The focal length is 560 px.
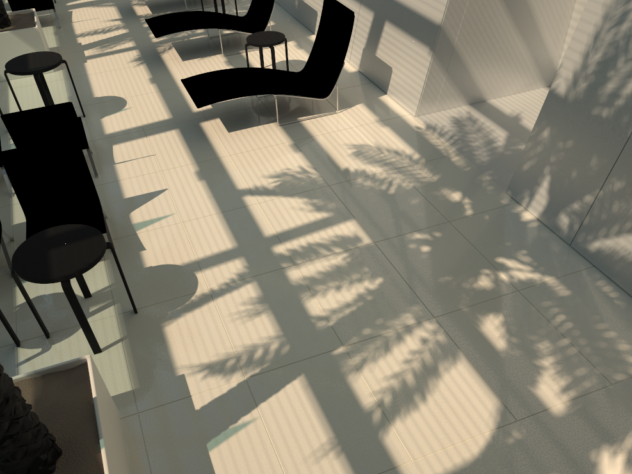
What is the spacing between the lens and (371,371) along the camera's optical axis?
4.15 metres

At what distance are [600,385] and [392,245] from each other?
2212 mm

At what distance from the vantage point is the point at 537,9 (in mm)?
7419

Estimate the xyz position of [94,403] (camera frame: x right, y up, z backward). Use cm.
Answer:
(-132, -98, -320)

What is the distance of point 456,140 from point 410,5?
1.83 meters

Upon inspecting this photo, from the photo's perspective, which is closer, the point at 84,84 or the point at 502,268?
the point at 502,268

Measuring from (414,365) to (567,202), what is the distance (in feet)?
7.63

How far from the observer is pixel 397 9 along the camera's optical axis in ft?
25.7

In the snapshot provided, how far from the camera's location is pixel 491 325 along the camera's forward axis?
4.50 metres

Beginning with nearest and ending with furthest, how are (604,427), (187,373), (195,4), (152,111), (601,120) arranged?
(604,427) → (187,373) → (601,120) → (152,111) → (195,4)

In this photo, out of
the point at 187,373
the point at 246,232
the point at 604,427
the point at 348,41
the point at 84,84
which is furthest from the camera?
the point at 84,84

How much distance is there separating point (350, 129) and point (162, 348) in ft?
13.3

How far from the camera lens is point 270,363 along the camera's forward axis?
4250mm

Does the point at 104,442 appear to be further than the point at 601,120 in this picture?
No

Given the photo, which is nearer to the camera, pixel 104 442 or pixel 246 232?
pixel 104 442

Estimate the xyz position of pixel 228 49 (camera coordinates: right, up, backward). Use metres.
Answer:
(-1.42, 2.99, -9.81)

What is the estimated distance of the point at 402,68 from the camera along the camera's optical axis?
778cm

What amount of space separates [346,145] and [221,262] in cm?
253

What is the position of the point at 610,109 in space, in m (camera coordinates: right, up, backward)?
(2.45, 1.04, -4.94)

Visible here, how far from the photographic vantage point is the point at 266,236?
5607 millimetres

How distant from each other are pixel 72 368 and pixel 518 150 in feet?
17.8

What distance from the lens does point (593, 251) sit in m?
5.06

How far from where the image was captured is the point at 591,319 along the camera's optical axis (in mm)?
4512
